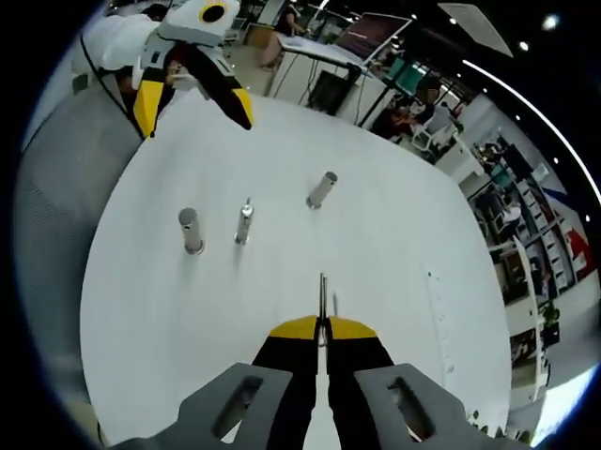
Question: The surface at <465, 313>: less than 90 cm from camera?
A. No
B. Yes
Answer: B

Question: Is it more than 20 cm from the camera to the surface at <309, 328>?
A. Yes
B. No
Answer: B

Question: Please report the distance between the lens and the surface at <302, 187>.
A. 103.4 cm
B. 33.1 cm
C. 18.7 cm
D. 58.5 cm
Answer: B

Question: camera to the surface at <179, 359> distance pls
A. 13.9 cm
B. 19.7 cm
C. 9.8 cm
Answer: A

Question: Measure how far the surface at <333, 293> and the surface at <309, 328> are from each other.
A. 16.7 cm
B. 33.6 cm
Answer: A

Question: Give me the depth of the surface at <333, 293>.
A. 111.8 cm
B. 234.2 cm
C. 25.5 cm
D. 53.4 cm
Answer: C

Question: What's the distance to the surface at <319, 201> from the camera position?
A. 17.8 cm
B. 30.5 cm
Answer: B

